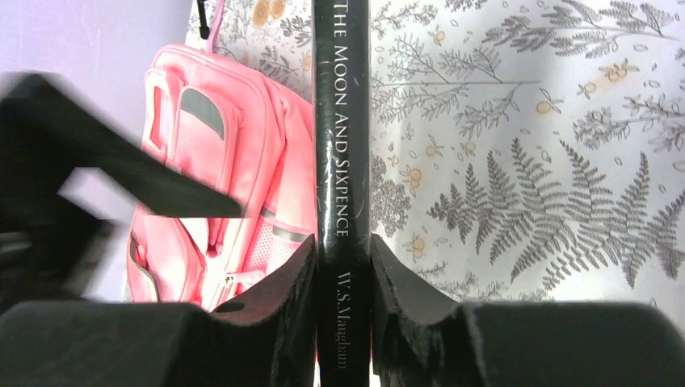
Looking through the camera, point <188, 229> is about 0.397 metres away.
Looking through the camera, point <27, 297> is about 0.170 metres away.
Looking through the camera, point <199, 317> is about 0.037 metres away.
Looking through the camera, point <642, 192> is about 0.201 metres away.
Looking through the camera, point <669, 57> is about 0.196 metres away.
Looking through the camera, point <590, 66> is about 0.220 metres away.
